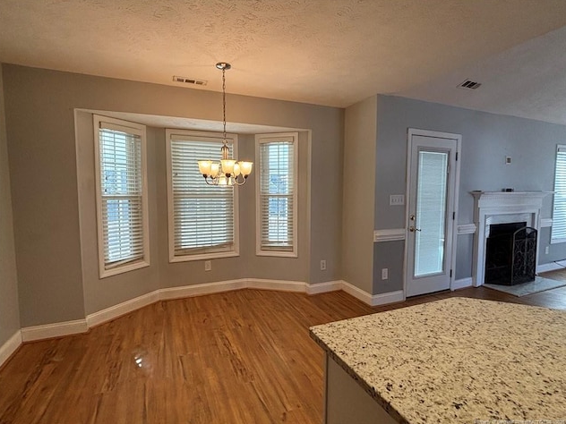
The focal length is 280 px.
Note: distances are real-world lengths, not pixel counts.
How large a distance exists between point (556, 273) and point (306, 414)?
5.45 m

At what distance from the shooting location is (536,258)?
187 inches

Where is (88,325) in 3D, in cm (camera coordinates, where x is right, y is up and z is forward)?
(-199, -116, 289)

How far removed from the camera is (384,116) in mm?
3375

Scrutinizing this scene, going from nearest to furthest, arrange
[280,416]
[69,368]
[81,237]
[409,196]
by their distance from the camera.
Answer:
[280,416]
[69,368]
[81,237]
[409,196]

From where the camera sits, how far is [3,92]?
8.19ft

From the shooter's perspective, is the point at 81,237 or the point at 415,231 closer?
the point at 81,237

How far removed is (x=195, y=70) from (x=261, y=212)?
2003 mm

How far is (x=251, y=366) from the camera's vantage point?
2333 millimetres

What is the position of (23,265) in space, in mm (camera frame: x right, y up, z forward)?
(-2423, -498, 2642)

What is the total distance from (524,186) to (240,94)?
4750 mm

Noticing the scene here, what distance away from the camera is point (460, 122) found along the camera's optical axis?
3.88 m

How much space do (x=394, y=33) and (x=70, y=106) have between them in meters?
2.94

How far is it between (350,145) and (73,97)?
10.3 feet

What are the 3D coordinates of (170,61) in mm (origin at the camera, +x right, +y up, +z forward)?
(-991, 1331, 2483)

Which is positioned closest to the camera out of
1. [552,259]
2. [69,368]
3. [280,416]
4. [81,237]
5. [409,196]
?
[280,416]

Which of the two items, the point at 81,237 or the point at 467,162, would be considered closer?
the point at 81,237

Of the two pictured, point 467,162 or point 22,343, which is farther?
point 467,162

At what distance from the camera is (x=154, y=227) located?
11.8 ft

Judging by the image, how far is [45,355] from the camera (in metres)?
2.47

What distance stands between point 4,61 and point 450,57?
3.84 m

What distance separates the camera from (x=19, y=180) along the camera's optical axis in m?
2.58

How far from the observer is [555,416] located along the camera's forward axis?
2.11ft
